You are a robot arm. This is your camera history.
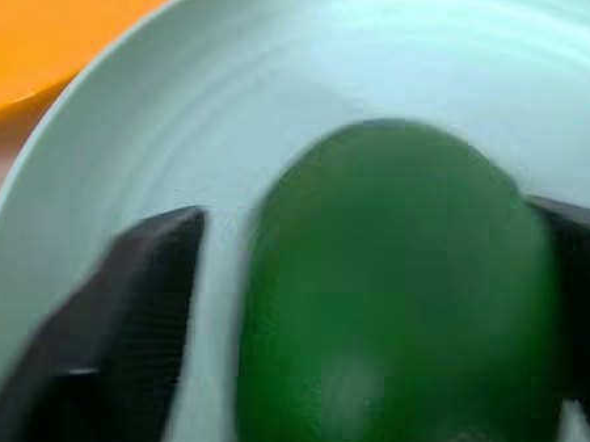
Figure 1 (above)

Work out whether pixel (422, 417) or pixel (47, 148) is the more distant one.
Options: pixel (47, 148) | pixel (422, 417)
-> pixel (47, 148)
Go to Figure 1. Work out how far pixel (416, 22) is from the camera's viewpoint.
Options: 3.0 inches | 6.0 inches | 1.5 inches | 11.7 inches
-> 6.0 inches
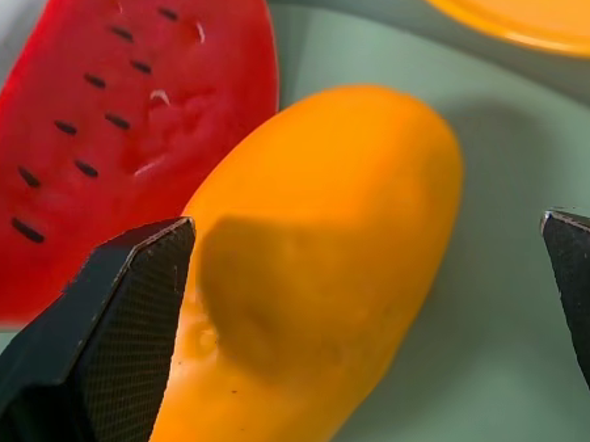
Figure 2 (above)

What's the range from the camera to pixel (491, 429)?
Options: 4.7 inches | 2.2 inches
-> 4.7 inches
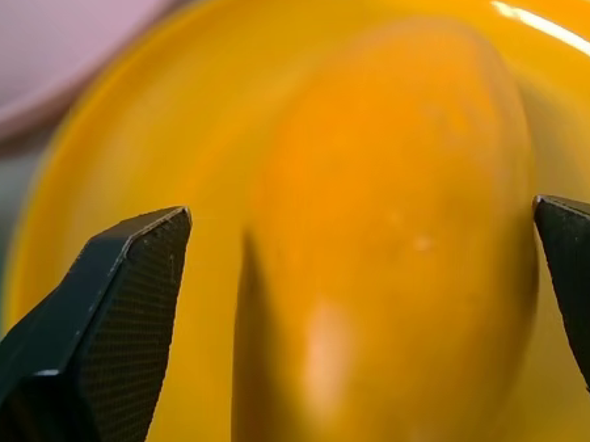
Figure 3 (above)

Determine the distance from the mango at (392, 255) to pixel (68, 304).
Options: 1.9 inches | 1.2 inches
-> 1.9 inches
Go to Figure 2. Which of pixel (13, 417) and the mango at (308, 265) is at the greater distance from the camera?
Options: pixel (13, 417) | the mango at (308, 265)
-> the mango at (308, 265)
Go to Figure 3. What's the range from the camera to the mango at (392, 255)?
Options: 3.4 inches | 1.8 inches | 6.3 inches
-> 3.4 inches
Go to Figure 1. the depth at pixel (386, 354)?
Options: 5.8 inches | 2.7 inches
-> 2.7 inches
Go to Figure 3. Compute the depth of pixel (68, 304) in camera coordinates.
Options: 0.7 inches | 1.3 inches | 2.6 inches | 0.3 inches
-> 2.6 inches
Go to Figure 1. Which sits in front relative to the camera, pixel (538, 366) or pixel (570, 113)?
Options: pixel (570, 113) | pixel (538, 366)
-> pixel (538, 366)
